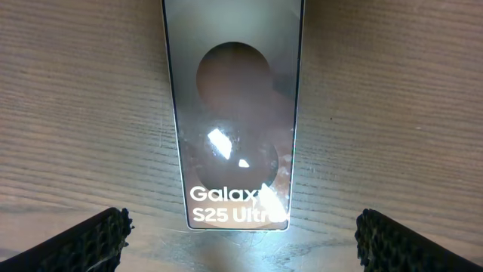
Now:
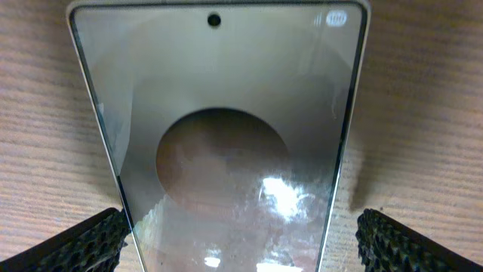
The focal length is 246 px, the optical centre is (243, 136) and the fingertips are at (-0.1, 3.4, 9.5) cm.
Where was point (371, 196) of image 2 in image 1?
[323, 108]
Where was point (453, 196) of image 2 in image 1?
[373, 108]
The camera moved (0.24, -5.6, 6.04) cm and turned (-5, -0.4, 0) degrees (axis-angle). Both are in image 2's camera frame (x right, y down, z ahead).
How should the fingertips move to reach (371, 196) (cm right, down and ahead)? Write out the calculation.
Match in image 1: (323, 108)
Lens distortion: small
Without the rotation = (323, 108) rotated by (5, 0.4, 0) degrees = (326, 86)
Disparity in y = 86 − 196 = -110 px
Pixels from centre = 86 − 136 = -50 px
Depth = (focal length × move down − pixels from centre × move ahead) ÷ disparity = (246 × (-5.6) − (-50) × 6.04) ÷ (-110) = (-1377.6 − (-302)) ÷ (-110) = -1075.6 ÷ (-110) = 9.8 cm
Right of the camera = (x − centre x) × depth ÷ focal length = (371 − 243) × 9.8 ÷ 246 = 5.1 cm
Down from the camera = (y − centre y) × depth ÷ focal length = (196 − 136) × 9.8 ÷ 246 = 2.4 cm
Offset = (right, down, depth) − fingertips = (5.1, 2.4, 9.8) − (-0.1, 3.4, 9.5) = (5.2, -1.0, 0.3) cm
Between the fingers? no
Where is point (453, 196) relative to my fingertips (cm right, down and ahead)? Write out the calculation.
Match in image 1: (373, 108)
Lens distortion: small
Without the rotation = (373, 108) rotated by (5, 0.4, 0) degrees = (377, 86)
Disparity in y = 86 − 196 = -110 px
Pixels from centre = 86 − 136 = -50 px
Depth = (focal length × move down − pixels from centre × move ahead) ÷ disparity = (246 × (-5.6) − (-50) × 6.04) ÷ (-110) = (-1377.6 − (-302)) ÷ (-110) = -1075.6 ÷ (-110) = 9.8 cm
Right of the camera = (x − centre x) × depth ÷ focal length = (453 − 243) × 9.8 ÷ 246 = 8.4 cm
Down from the camera = (y − centre y) × depth ÷ focal length = (196 − 136) × 9.8 ÷ 246 = 2.4 cm
Offset = (right, down, depth) − fingertips = (8.4, 2.4, 9.8) − (-0.1, 3.4, 9.5) = (8.5, -1.0, 0.3) cm
Between the fingers? no
